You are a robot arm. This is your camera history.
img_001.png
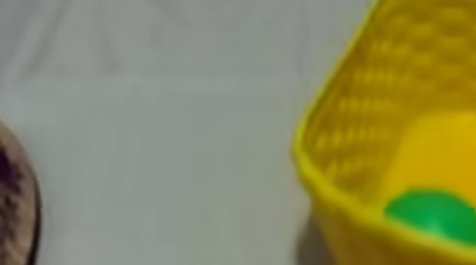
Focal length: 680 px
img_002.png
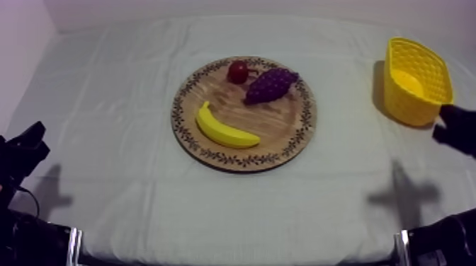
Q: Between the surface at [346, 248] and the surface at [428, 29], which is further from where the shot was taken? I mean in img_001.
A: surface at [428, 29]
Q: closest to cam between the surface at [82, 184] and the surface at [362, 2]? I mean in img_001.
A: surface at [82, 184]
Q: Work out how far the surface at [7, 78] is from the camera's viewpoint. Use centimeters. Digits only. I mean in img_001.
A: 51.8
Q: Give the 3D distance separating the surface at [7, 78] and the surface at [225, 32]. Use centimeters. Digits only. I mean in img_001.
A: 17.8
